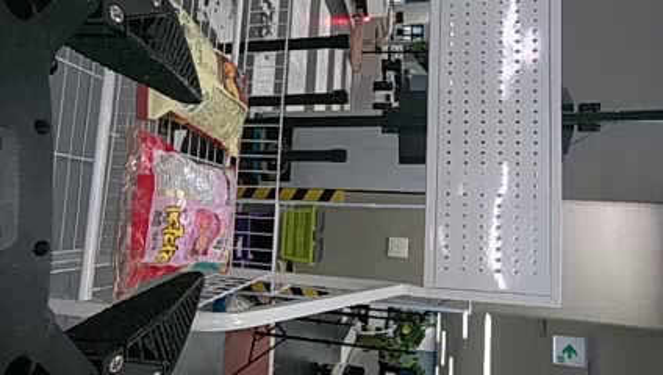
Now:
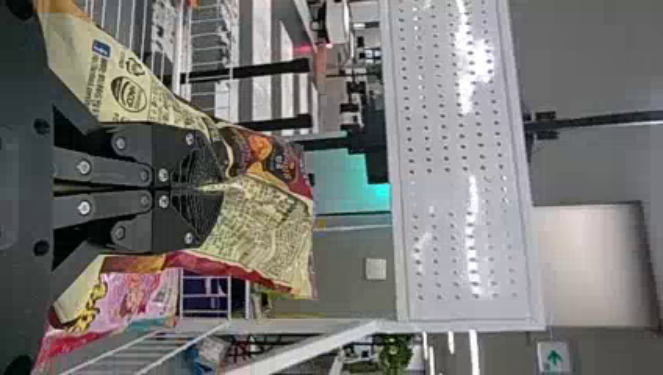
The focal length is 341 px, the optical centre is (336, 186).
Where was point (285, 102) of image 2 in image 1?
[319, 77]
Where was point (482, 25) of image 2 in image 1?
[532, 14]
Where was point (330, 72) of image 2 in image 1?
[366, 48]
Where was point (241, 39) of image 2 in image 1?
[281, 11]
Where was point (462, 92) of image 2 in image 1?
[504, 80]
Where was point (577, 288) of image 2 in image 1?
[602, 285]
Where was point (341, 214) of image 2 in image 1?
[368, 192]
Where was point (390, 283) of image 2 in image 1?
[412, 260]
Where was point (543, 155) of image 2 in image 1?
[582, 147]
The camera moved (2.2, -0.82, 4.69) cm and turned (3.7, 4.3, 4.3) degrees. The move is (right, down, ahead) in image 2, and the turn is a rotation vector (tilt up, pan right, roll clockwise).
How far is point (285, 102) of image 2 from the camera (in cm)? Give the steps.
Same point in image 1: (319, 77)
Lens distortion: small
Without the rotation = (319, 77) rotated by (-3.7, -4.3, -4.3) degrees = (287, 103)
Disparity in x = 287 - 285 = 2 px, too small to triangulate
Depth ≈ 462.8 cm
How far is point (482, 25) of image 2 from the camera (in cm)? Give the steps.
Same point in image 1: (532, 14)
Lens distortion: small
Without the rotation = (532, 14) rotated by (-3.7, -4.3, -4.3) degrees = (483, 34)
Disparity in y = 34 - 25 = 9 px, too small to triangulate
Depth ≈ 53.1 cm
